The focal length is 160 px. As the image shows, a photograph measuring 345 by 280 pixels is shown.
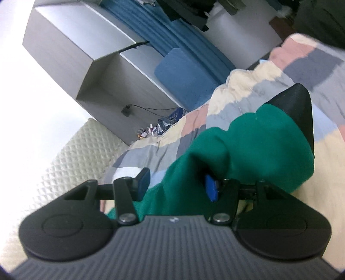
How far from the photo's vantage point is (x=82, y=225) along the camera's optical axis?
0.04 metres

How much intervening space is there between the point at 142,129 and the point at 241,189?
164.0cm

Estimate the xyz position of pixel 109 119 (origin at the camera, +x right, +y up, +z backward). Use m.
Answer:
(-0.634, 0.137, -1.453)

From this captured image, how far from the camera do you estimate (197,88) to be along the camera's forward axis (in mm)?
1423

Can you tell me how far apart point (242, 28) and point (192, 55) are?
0.85 m

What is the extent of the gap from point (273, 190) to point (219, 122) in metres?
0.54

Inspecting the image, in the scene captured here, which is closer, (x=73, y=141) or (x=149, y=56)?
(x=73, y=141)

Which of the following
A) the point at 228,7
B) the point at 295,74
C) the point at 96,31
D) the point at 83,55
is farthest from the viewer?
the point at 228,7

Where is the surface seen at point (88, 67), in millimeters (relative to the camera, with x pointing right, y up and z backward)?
(-674, 521, -1037)

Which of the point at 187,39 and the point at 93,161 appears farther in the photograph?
the point at 187,39

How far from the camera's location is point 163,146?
88.0 centimetres

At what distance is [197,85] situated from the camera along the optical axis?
1.41m

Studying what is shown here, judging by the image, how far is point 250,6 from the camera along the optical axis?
1.49m

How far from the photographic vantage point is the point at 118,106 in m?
1.63

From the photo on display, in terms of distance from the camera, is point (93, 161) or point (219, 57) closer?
point (93, 161)

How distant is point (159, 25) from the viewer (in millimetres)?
1840

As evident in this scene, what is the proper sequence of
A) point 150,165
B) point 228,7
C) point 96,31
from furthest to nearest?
point 228,7 → point 96,31 → point 150,165

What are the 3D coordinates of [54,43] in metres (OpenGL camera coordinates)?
(-1.028, 0.766, -0.897)

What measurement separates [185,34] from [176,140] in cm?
175.5

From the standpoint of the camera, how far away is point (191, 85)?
1427 millimetres

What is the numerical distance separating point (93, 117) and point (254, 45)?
7.472 feet

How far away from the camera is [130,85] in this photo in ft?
5.01

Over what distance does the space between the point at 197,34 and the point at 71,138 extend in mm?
1969
